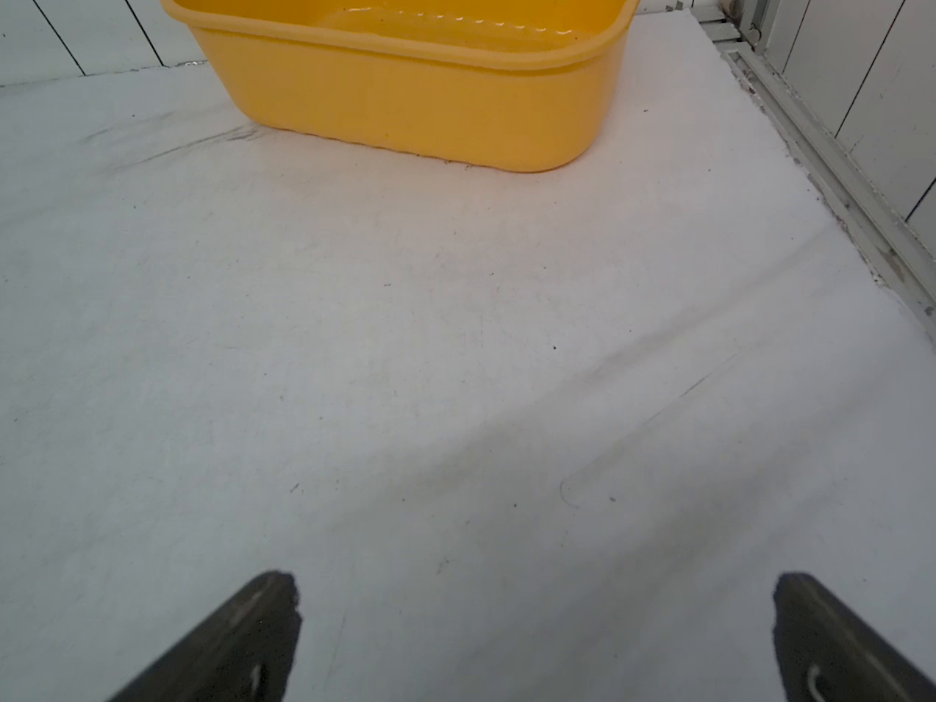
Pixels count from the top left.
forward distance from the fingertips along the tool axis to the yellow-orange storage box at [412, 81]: 19 cm.
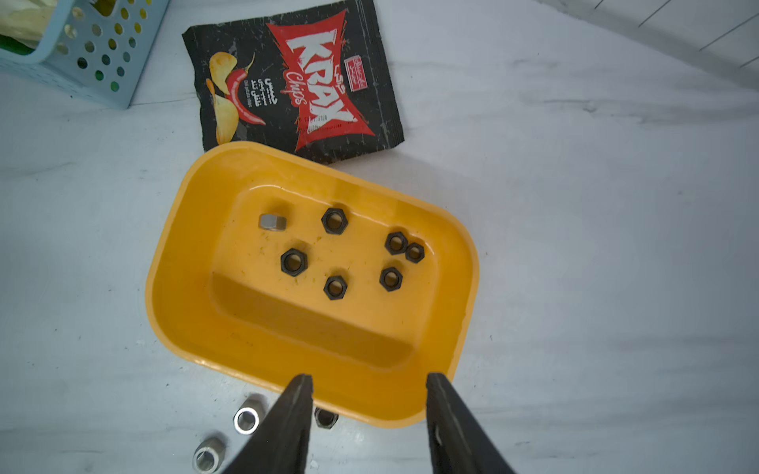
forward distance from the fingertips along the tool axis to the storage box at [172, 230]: 12 cm.
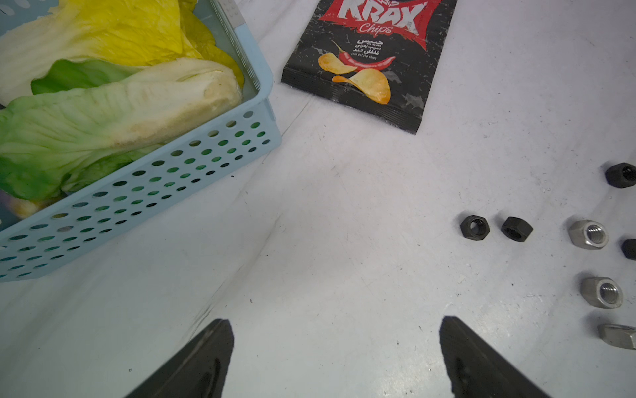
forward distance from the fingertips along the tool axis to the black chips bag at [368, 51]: 23 cm.
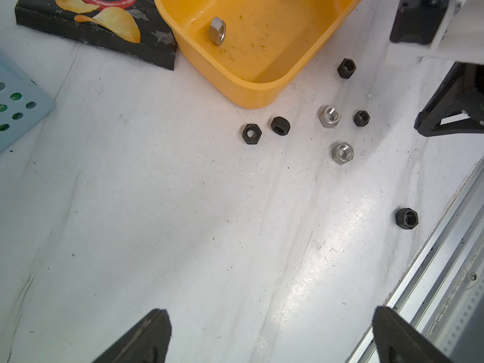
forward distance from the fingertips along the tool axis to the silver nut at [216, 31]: 24 cm.
